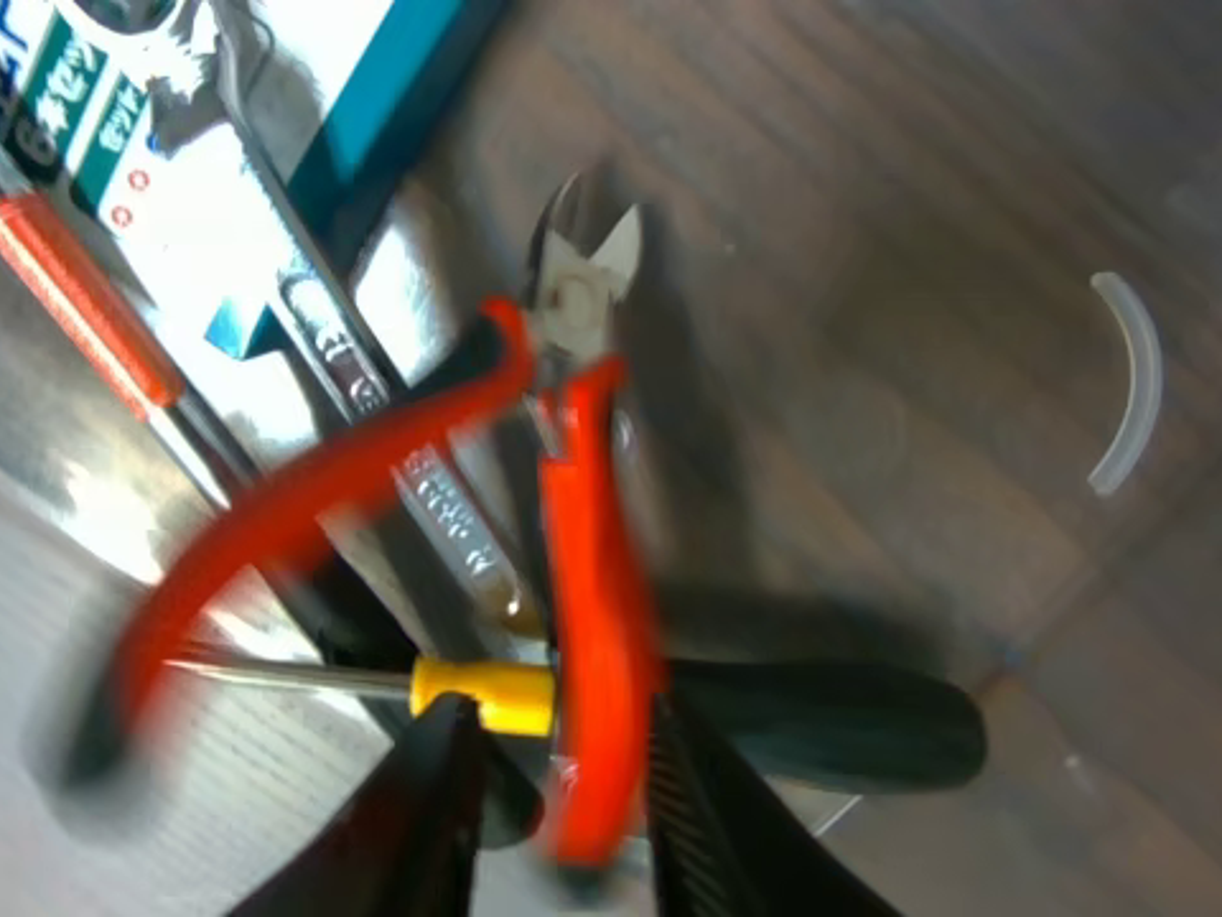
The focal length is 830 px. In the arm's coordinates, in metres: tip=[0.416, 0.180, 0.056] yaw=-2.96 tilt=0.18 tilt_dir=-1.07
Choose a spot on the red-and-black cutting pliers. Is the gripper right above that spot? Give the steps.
Red-and-black cutting pliers: at (543, 352)
Where the gripper would land: (562, 629)
Gap right in the image ≈ -0.004 m
Gap up in the image ≈ 0.040 m
Image right, in the arm's axes = (cos(yaw), sin(yaw)) = (cos(-2.96), sin(-2.96)) = (-0.984, -0.181)
Image up, in the arm's axes = (-sin(yaw), cos(yaw)) = (0.181, -0.984)
Move = gap right × image right + gap up × image up = -0.004 × (-0.984, -0.181) + 0.040 × (0.181, -0.984) = (0.011, -0.039) m
Goal = tip + move = (0.416, 0.180) + (0.011, -0.039) = (0.427, 0.141) m
Distance to move = √(0.011² + (-0.039)²) = 0.041 m
Lined up (within 0.02 m)? 0.041 ≥ 0.02, so no
